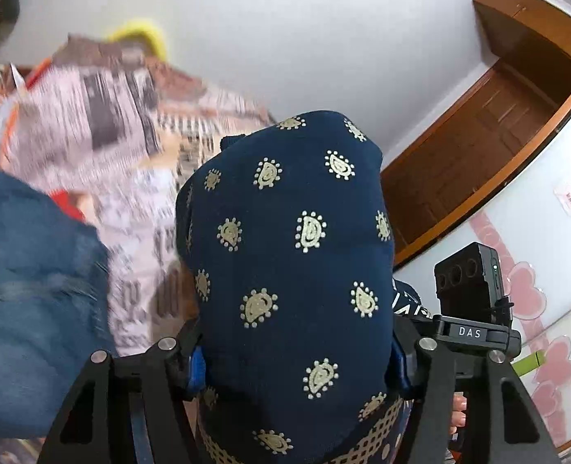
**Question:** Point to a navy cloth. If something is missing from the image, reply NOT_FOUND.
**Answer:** (293, 277)

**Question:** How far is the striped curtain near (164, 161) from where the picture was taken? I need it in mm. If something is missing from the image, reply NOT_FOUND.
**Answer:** NOT_FOUND

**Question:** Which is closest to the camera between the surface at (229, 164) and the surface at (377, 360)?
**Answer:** The surface at (377, 360)

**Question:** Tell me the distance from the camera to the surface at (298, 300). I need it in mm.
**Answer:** Roughly 72mm

